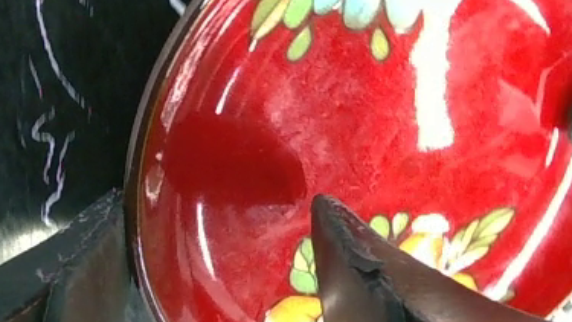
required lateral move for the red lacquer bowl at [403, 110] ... right
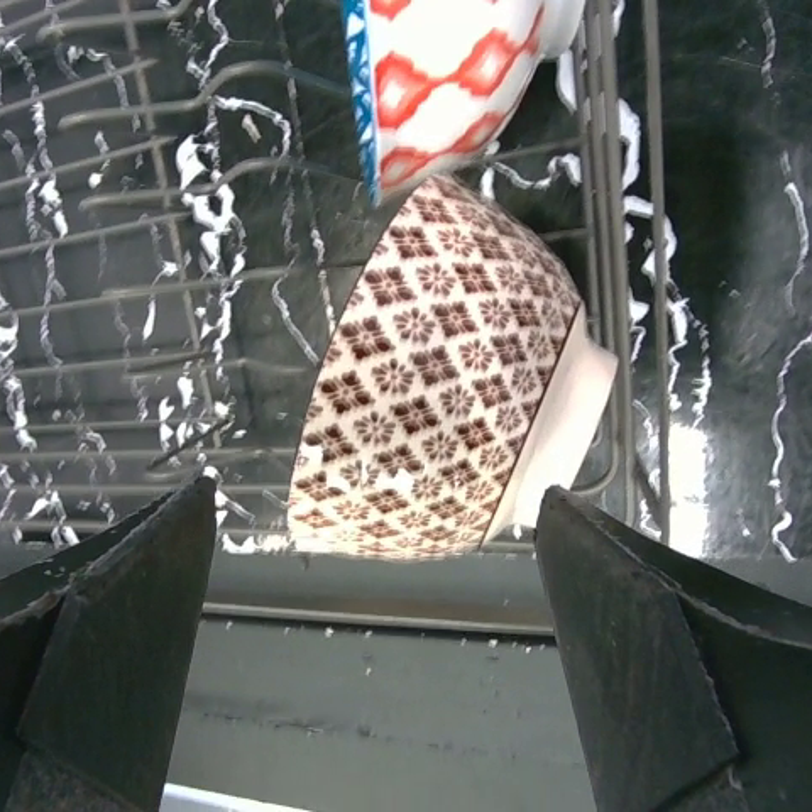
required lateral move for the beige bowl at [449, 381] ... right
